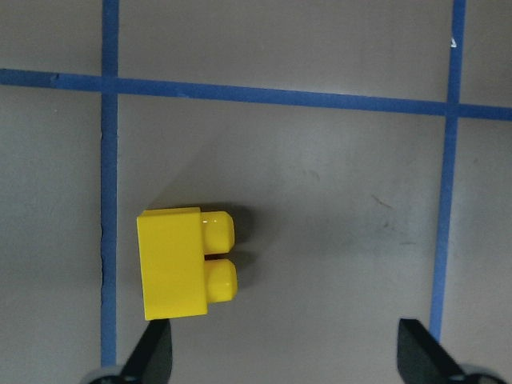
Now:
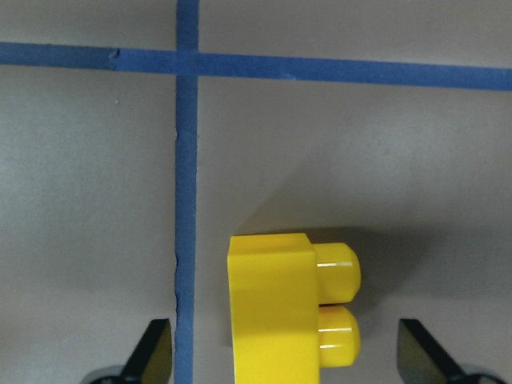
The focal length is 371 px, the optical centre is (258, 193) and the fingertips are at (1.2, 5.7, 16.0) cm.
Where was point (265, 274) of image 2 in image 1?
[164, 230]
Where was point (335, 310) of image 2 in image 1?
[220, 260]
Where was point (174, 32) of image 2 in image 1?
[99, 63]
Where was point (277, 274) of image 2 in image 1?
[173, 229]
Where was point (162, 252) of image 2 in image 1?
[91, 224]
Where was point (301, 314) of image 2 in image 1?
[191, 259]
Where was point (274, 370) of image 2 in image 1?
[172, 301]
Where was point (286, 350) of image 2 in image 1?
[181, 286]
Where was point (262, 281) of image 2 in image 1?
[162, 235]
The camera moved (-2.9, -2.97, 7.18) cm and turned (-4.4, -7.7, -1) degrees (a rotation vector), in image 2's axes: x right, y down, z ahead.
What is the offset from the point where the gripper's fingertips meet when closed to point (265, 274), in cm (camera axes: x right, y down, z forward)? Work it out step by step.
Same point in image 1: (164, 230)
Lens distortion: small
Corrected for the turn = (164, 230) rotated by (4.4, 7.7, 1) degrees = (216, 200)
Disparity in y = 200 - 274 = -74 px
Pixels from centre = 200 - 193 = 7 px
Depth = (focal length × move down - pixels from centre × move ahead) / disparity = (371 × (-2.97) - 7 × 7.18) / (-74) = (-1101.87 - 50.26) / (-74) = -1152.13 / (-74) = 15.6 cm
Right of the camera = (x - centre x) × depth / focal length = (265 - 258) × 15.6 / 371 = 0.3 cm
Down from the camera = (y - centre y) × depth / focal length = (274 - 193) × 15.6 / 371 = 3.4 cm
From the fingertips = (right, down, depth) - fingertips = (0.3, 3.4, 15.6) - (1.2, 5.7, 16.0) = (-0.9, -2.3, -0.4) cm
Between the fingers? no
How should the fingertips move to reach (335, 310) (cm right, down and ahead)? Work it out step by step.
Same point in image 1: (220, 260)
Lens distortion: small
Corrected for the turn = (220, 260) rotated by (4.4, 7.7, 1) degrees = (269, 230)
Disparity in y = 230 - 310 = -80 px
Pixels from centre = 230 - 193 = 37 px
Depth = (focal length × move down - pixels from centre × move ahead) / disparity = (371 × (-2.97) - 37 × 7.18) / (-80) = (-1101.87 - 265.66) / (-80) = -1367.53 / (-80) = 17.1 cm
Right of the camera = (x - centre x) × depth / focal length = (335 - 258) × 17.1 / 371 = 3.5 cm
Down from the camera = (y - centre y) × depth / focal length = (310 - 193) × 17.1 / 371 = 5.4 cm
From the fingertips = (right, down, depth) - fingertips = (3.5, 5.4, 17.1) - (1.2, 5.7, 16.0) = (2.3, -0.3, 1.1) cm
Between the fingers? maybe
